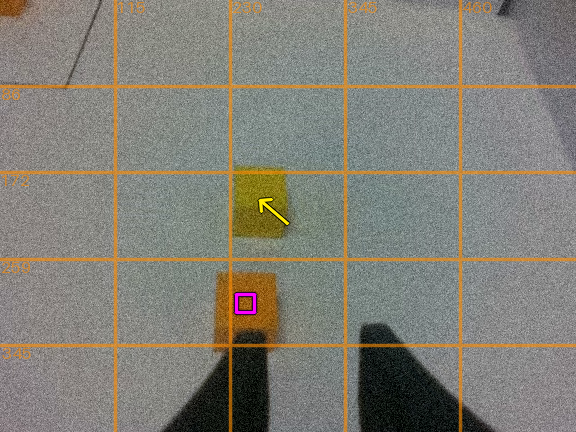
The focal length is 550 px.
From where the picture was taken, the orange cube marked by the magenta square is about 35.5 centimeters away.
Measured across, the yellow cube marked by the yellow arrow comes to 4.0 centimeters.
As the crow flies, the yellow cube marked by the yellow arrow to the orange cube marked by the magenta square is 8.6 centimeters.
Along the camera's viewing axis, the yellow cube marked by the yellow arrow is 40.6 centimeters out.
